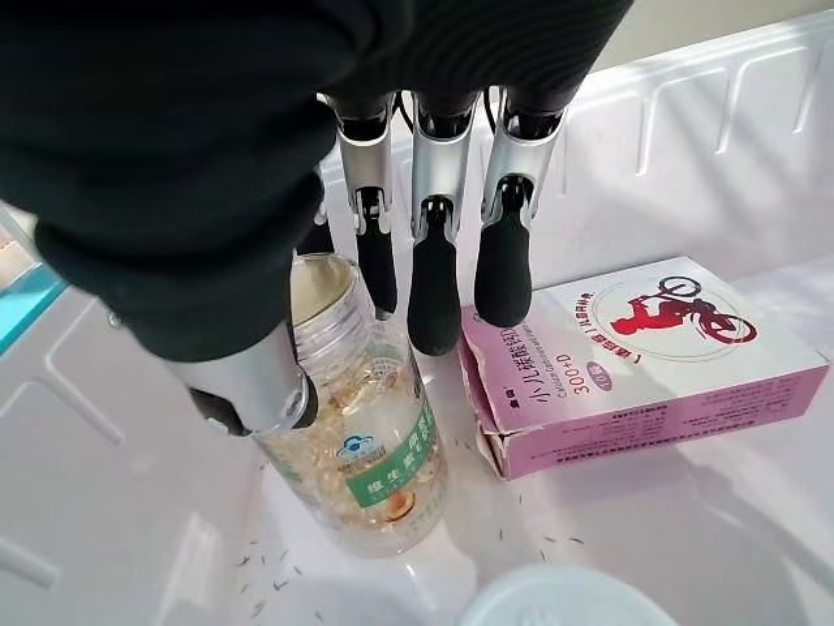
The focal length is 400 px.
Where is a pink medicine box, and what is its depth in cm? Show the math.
Position in the image: (627, 351)
Opposite edges: (470, 395), (782, 327)
Apparent size = √((782 − 470)² + (395 − 327)²) = 319 px
Physical size ≈ 11.4 cm
Depth = focal length × physical size ÷ apparent size = 400 × 11.4 ÷ 319 = 14.3 cm
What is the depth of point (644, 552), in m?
0.119
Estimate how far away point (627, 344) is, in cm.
15.2
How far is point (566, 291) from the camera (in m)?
0.183
